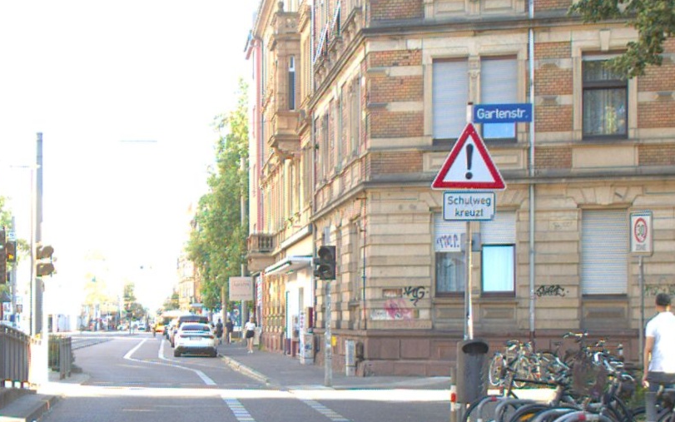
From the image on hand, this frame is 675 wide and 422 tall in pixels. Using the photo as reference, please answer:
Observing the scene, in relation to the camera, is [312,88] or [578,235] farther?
[312,88]

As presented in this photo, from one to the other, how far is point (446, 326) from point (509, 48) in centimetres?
678

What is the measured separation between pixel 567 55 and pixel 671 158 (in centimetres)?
349

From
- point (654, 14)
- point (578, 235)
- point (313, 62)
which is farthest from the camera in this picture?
point (313, 62)

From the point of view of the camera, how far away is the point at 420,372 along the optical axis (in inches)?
1341

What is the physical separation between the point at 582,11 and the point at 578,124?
40.8ft

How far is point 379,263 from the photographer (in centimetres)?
3454

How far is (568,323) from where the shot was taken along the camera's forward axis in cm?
3377

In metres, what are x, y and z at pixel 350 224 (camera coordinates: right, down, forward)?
(0.38, 0.36, 38.45)

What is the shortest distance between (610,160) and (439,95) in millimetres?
4470

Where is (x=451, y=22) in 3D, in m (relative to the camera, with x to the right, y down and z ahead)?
(2.83, -4.48, 34.73)

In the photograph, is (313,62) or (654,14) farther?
(313,62)

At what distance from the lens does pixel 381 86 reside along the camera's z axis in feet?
114

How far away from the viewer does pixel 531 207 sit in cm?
3410

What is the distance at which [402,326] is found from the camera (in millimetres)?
34365

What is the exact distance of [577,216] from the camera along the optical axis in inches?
1337

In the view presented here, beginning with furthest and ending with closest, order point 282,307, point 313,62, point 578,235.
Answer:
point 282,307 → point 313,62 → point 578,235

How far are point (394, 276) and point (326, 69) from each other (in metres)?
10.3

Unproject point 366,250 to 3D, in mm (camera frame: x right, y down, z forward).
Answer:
(753, 967, 35289)

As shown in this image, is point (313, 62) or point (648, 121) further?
point (313, 62)

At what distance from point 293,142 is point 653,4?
32092mm

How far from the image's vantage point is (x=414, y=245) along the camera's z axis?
1358 inches

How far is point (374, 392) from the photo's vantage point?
91.7 feet
